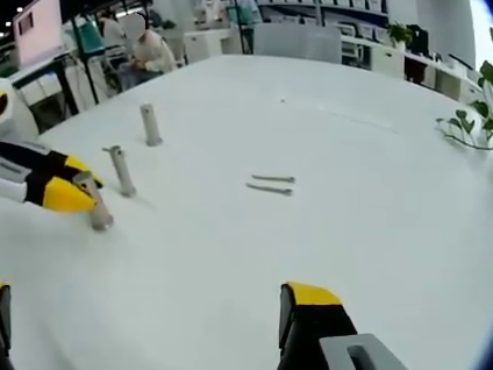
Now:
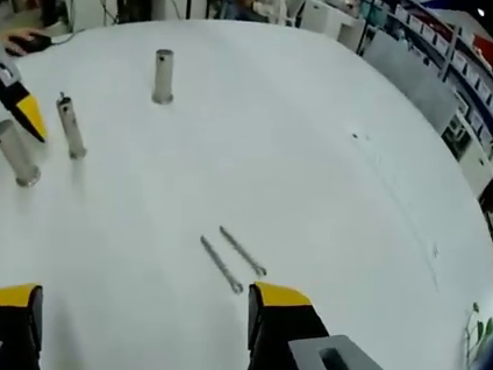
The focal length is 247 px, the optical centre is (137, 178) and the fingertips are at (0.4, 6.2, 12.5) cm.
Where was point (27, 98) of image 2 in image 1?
[68, 158]
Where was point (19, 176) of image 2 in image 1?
[95, 223]
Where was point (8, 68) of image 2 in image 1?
[36, 143]
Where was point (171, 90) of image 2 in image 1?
[159, 134]
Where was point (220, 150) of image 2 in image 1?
[216, 148]
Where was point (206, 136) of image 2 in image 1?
[201, 147]
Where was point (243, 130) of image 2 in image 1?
[218, 134]
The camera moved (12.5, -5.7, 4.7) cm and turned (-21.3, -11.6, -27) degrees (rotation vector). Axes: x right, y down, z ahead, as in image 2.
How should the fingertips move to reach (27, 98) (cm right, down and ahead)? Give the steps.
Same point in image 1: (68, 158)
Lens distortion: too large to triangulate
Estimated depth ≈ 22.1 cm
Right of the camera ≈ -11.1 cm
Down from the camera ≈ -8.1 cm
Offset = (right, down, depth) − fingertips = (-11.1, -8.1, 22.1) − (0.4, 6.2, 12.5) = (-11.5, -14.3, 9.6) cm
If I closed now, would that point be between the fingertips? no
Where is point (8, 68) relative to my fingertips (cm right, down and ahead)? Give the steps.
Same point in image 1: (36, 143)
Lens distortion: too large to triangulate
Estimated depth ≈ 21.4 cm
Right of the camera ≈ -13.5 cm
Down from the camera ≈ -11.6 cm
Offset = (right, down, depth) − fingertips = (-13.5, -11.6, 21.4) − (0.4, 6.2, 12.5) = (-13.9, -17.8, 8.9) cm
If I closed now, would that point be between the fingertips? no
